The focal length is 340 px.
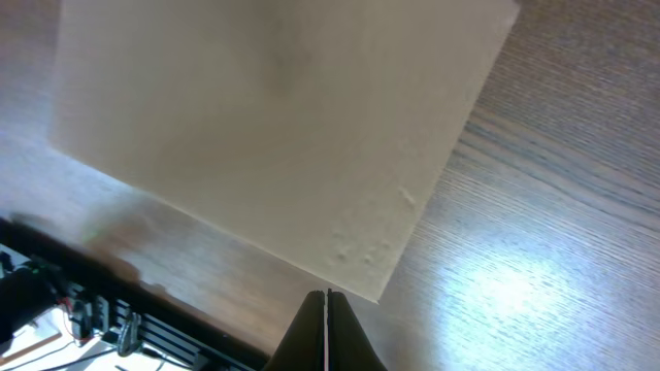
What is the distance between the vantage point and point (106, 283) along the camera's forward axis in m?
0.42

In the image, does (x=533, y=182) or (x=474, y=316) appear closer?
(x=533, y=182)

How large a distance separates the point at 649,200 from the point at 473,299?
0.466 ft

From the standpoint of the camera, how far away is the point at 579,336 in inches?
10.79

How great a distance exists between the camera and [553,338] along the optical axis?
0.28m

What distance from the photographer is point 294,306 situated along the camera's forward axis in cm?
35.4

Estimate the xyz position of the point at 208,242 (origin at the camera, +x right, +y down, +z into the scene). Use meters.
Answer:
(-0.125, 0.062, 0.353)

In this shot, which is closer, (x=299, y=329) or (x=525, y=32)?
(x=299, y=329)

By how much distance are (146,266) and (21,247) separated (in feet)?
0.60

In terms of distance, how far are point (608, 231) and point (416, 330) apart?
0.18 metres

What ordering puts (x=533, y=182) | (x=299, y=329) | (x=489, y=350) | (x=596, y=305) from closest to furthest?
1. (x=299, y=329)
2. (x=533, y=182)
3. (x=596, y=305)
4. (x=489, y=350)

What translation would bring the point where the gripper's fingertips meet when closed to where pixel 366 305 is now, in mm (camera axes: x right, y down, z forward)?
(39, 83, 230)

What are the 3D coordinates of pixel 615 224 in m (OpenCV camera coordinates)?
(0.203, 0.028, 0.233)

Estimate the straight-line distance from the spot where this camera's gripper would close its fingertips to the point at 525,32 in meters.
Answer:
0.21

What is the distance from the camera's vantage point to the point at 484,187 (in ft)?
0.82

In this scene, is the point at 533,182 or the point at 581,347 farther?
the point at 581,347

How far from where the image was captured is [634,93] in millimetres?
202

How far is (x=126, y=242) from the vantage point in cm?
39.3

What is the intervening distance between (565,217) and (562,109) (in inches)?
3.14

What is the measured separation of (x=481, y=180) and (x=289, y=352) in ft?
0.74

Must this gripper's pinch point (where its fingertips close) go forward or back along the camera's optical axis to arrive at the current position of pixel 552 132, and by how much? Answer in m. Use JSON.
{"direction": "forward", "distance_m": 0.128}

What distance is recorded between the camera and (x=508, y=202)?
0.25m

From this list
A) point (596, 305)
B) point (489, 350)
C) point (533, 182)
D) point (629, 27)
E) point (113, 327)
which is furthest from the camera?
point (113, 327)

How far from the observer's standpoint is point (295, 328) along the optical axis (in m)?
0.07

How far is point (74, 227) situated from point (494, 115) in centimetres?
47.5

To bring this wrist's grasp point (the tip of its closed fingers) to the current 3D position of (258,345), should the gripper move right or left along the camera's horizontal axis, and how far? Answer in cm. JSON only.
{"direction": "left", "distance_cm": 8.2}

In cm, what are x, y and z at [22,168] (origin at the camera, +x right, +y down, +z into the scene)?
(-36.4, -1.9, 39.5)
